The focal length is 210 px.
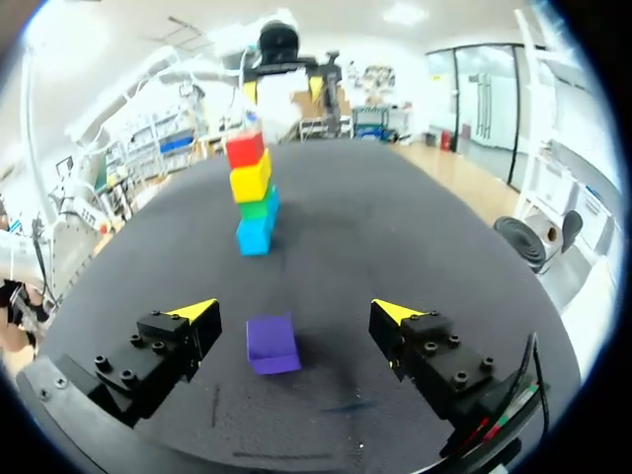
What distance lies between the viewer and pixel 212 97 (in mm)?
3445

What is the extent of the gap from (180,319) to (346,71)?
15.651 feet

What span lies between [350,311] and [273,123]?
4280 millimetres

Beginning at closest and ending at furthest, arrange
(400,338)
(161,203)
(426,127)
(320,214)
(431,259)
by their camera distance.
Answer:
(400,338)
(431,259)
(320,214)
(161,203)
(426,127)

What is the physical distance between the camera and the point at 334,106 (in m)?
2.22

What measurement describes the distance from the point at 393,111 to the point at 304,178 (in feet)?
14.73

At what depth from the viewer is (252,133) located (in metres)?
0.20

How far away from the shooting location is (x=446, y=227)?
227 mm

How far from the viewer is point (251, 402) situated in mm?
98

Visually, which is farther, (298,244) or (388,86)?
(388,86)

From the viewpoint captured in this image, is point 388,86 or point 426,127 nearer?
point 388,86

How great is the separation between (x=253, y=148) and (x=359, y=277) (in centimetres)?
16.2

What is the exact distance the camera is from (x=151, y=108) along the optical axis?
3162mm

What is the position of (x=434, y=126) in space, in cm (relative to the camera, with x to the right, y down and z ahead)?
(312.7, -242.1, 374.5)

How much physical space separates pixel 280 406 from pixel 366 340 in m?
0.08

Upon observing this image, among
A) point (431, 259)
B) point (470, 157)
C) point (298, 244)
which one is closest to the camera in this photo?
point (431, 259)

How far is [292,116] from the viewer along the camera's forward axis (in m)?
3.73

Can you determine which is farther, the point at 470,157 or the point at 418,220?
the point at 470,157

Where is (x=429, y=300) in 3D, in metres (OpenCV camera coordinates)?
(0.109, 0.061, 0.148)

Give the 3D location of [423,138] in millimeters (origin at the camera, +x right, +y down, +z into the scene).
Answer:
(2920, -2196, 4081)

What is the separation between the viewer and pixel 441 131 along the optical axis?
3.57 meters

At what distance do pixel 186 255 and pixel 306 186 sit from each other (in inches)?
9.21

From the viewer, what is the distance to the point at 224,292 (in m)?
0.18
